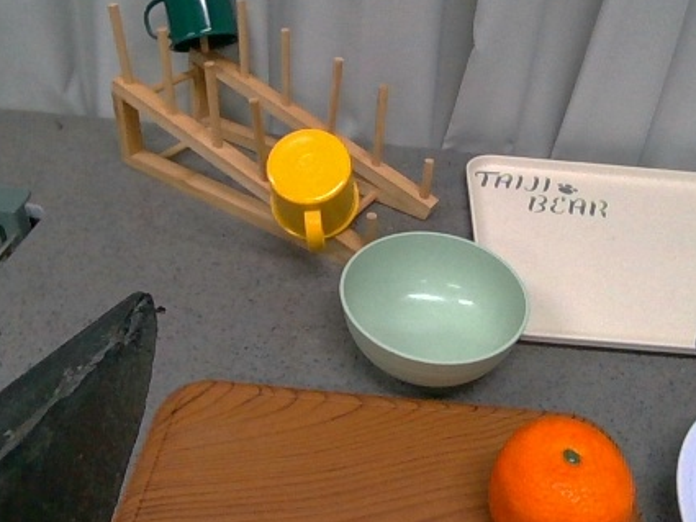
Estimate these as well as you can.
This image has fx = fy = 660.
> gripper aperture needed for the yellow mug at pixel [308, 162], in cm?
Roughly 6.5 cm
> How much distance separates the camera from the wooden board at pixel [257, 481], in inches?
Roughly 15.3 in
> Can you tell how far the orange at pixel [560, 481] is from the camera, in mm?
Roughly 331 mm
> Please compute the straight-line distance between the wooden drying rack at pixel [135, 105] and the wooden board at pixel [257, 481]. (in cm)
Roughly 39.1 cm
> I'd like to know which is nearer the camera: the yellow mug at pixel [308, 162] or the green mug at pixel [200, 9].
The yellow mug
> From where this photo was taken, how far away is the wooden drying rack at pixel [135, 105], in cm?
Roughly 63.5 cm
